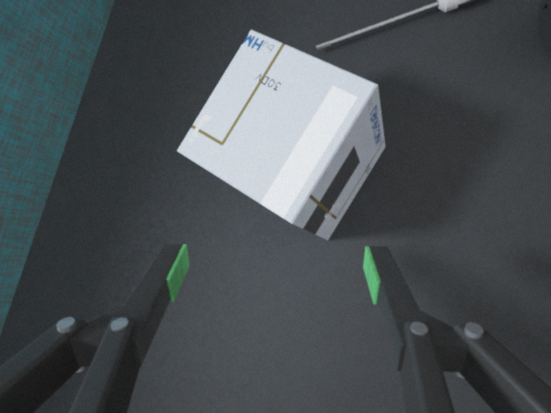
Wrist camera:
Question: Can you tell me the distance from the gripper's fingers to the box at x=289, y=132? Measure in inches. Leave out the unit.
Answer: 2.2

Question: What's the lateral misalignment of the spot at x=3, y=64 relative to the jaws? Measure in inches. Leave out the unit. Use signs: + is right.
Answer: -11.3

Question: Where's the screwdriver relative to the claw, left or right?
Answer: right

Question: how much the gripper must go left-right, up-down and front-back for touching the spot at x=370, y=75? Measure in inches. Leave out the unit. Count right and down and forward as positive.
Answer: 2.3, -2.0, 5.5

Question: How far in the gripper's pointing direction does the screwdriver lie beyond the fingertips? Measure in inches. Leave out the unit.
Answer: 5.7

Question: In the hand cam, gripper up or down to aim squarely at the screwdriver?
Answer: up

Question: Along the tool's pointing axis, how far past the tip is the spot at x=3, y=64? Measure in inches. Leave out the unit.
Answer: 10.8

